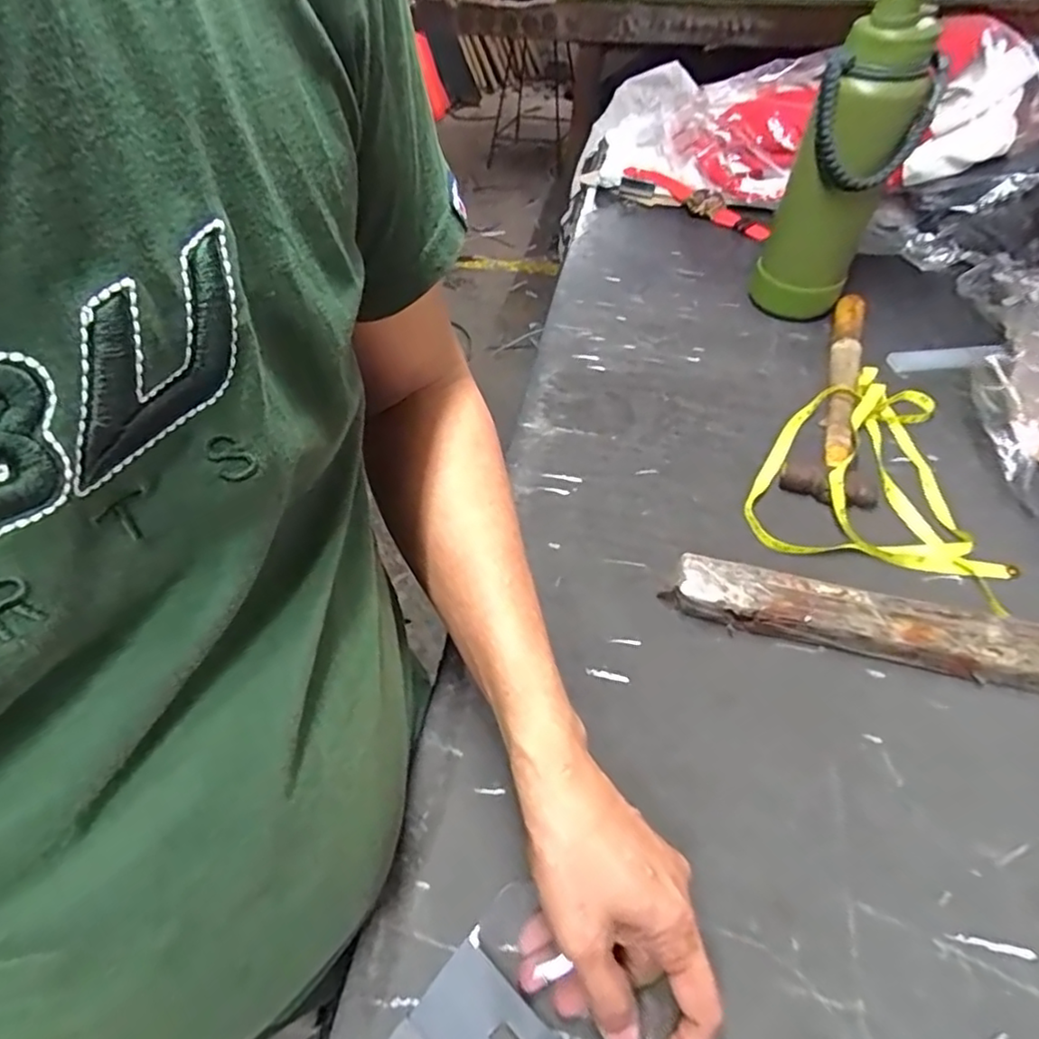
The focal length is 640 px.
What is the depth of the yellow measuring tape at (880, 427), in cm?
55.8
